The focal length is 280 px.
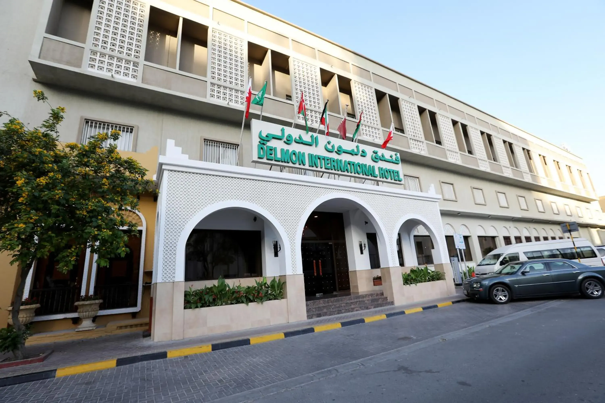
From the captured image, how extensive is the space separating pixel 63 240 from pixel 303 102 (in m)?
9.12

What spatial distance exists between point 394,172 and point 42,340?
13767 millimetres

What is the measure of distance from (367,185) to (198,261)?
23.3ft

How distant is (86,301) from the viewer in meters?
8.49

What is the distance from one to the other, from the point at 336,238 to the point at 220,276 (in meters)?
5.76

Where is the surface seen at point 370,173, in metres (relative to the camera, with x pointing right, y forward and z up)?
(2.99, 12.41, 1.21)

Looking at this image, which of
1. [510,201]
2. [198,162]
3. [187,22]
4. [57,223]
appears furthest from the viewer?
[510,201]

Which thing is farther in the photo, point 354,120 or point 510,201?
point 510,201

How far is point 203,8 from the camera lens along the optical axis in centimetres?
1248

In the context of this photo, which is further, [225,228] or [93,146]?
[225,228]

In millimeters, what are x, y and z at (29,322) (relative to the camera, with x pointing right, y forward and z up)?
(-7589, 7863, -3356)

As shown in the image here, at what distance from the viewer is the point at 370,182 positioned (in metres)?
16.9

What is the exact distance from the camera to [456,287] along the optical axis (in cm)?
1585

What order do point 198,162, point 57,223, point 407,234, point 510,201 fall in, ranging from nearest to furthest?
1. point 57,223
2. point 198,162
3. point 407,234
4. point 510,201

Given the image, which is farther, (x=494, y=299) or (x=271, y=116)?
(x=271, y=116)

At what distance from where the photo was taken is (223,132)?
12.3 metres

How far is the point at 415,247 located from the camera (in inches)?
627

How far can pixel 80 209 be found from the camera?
19.3 feet

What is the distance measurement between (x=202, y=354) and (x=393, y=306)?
7297 millimetres

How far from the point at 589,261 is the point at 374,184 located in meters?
10.9

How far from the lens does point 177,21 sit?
484 inches

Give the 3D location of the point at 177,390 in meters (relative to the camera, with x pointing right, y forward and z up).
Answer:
(-1.84, 4.15, -2.78)

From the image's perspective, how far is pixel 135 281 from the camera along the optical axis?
383 inches
